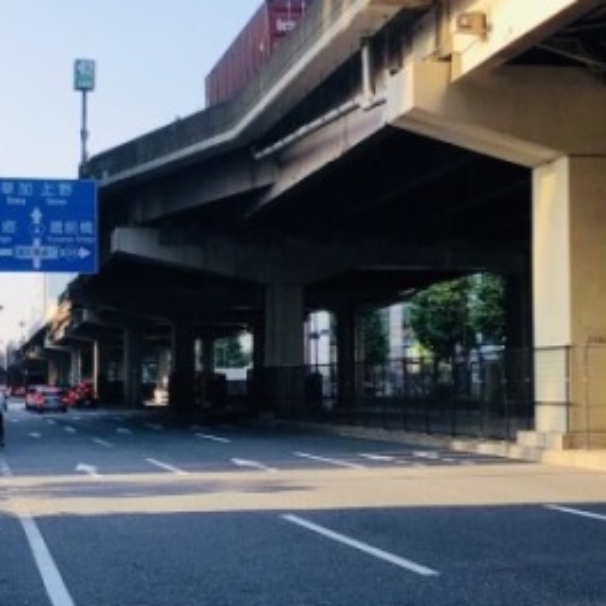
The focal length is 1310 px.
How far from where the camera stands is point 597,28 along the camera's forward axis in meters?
22.7

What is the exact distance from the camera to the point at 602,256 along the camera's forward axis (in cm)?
2568

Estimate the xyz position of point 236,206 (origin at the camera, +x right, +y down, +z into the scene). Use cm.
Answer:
(-219, -315, 4297)

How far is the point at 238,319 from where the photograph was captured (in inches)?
3131

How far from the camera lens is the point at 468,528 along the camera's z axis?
1300cm

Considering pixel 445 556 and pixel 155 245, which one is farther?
pixel 155 245

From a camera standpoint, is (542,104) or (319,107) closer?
(542,104)

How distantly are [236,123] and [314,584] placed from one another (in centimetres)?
2711

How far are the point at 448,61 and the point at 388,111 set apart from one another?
1.80 m

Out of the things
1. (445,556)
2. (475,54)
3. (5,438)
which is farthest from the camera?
(5,438)

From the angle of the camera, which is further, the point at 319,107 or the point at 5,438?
the point at 5,438

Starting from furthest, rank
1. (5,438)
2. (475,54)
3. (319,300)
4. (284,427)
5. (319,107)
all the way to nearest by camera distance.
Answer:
(319,300), (284,427), (5,438), (319,107), (475,54)

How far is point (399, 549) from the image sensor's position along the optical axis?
11.5m

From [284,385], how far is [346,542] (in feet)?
123

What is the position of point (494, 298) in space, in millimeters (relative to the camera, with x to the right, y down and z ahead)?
(11422, -254, 78605)

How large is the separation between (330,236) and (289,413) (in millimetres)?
7046

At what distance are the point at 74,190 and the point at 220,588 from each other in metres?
26.0

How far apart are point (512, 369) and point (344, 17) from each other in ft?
30.1

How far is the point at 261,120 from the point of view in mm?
34317

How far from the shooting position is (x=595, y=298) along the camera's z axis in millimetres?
25589

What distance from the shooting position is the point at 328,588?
946cm

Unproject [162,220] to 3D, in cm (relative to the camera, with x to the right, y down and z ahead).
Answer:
(-480, -282, 4483)

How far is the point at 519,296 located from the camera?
2118 inches
